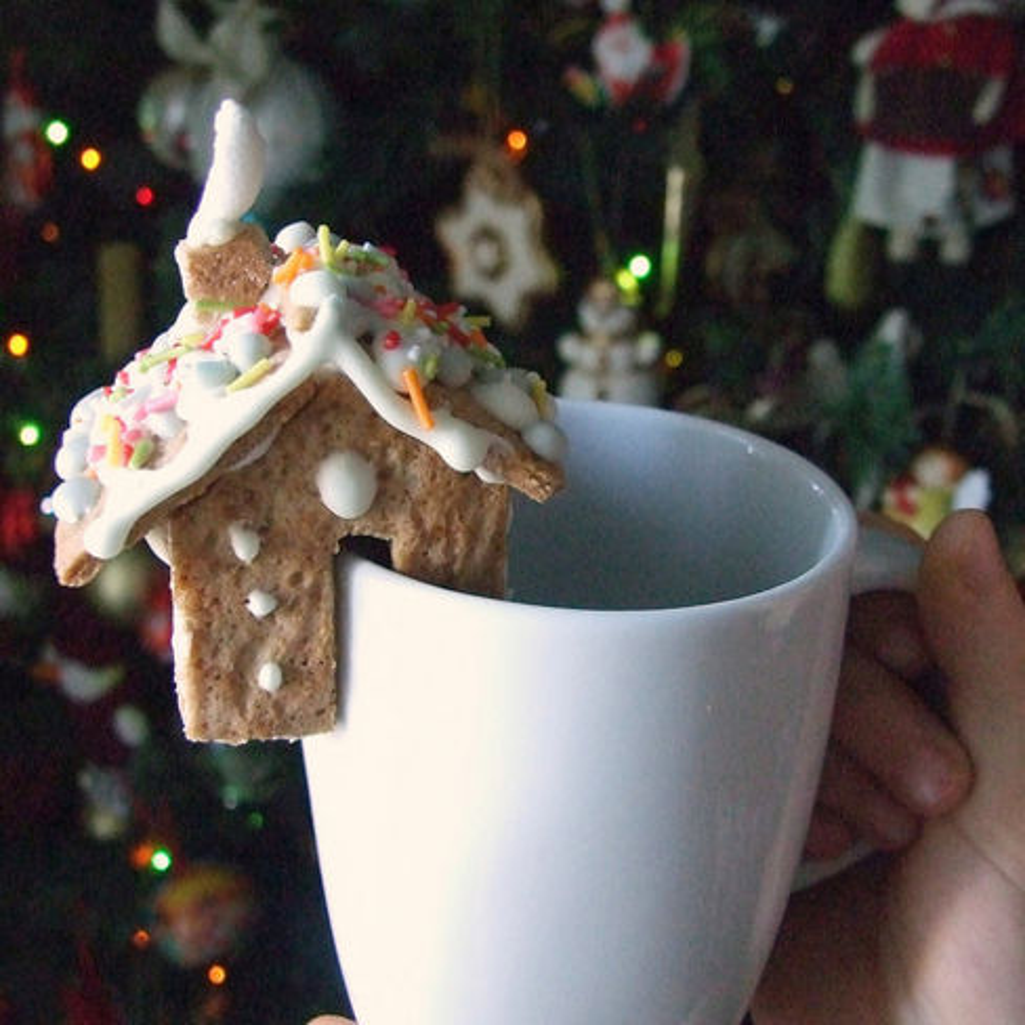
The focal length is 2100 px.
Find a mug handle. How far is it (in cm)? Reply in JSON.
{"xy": [868, 576], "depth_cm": 38.1}
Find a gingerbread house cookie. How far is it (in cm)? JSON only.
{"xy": [297, 450], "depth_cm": 30.9}
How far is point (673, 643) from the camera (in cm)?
31.4
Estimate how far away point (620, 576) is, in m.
0.400
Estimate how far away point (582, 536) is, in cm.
39.8
